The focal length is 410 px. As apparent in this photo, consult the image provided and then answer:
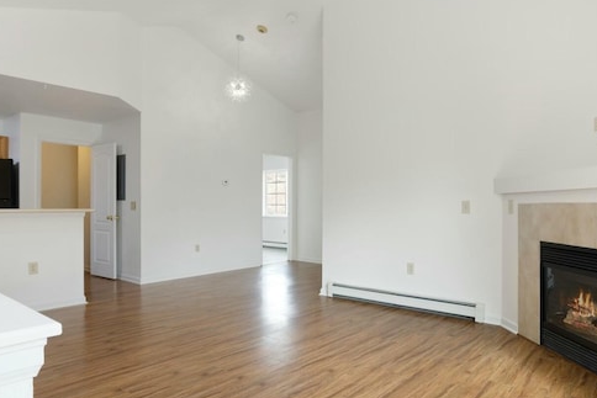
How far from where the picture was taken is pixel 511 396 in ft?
7.91

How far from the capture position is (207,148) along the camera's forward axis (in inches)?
270

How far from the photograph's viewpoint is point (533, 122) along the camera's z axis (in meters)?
3.68

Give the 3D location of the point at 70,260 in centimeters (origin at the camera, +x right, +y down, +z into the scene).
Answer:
(-263, 72, 490)

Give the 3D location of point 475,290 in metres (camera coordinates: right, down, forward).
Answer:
(1.77, 0.91, 4.00)

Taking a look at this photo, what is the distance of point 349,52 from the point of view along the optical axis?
499 centimetres

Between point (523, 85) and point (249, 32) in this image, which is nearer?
point (523, 85)

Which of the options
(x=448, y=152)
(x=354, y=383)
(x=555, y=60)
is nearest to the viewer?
(x=354, y=383)

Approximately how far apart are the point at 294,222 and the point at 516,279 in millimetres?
5180

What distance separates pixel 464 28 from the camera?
4.09 metres

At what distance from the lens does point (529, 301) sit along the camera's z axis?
338 centimetres

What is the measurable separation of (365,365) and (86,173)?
6.70 meters

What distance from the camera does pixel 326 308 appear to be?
4538 millimetres

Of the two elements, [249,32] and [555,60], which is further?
[249,32]

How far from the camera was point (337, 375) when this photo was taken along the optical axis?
2.75 metres

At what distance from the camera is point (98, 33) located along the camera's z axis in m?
5.26

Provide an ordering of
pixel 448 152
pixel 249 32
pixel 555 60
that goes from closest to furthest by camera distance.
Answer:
pixel 555 60 → pixel 448 152 → pixel 249 32

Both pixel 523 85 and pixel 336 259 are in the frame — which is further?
pixel 336 259

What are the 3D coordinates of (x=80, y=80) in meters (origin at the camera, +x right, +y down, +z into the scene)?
(-2.59, -1.41, 5.08)

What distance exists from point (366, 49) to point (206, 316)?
3490mm

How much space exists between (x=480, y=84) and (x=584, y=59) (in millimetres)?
861

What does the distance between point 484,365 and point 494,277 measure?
1.21 m

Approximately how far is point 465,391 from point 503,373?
44cm
